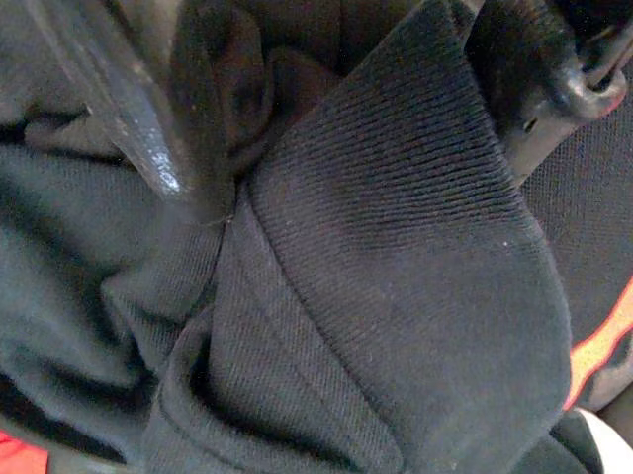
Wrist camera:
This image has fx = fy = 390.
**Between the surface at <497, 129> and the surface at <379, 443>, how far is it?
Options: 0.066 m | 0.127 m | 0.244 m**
0.066 m

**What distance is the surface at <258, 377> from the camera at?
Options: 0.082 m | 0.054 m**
0.082 m

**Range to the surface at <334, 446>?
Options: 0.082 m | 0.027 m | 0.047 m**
0.082 m

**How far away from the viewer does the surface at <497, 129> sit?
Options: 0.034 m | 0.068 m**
0.068 m

